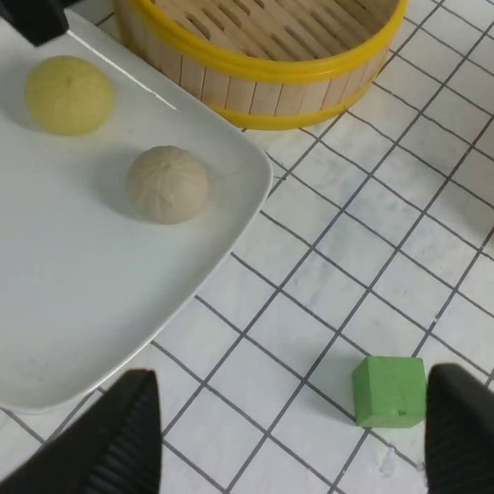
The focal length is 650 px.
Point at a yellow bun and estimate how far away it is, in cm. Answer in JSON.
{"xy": [69, 90], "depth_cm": 42.8}
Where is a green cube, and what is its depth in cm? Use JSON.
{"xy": [387, 377], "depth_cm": 37.8}
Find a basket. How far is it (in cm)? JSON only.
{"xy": [269, 41], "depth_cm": 49.8}
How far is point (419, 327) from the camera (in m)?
0.437
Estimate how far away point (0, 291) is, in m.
0.398
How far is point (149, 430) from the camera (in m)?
0.110
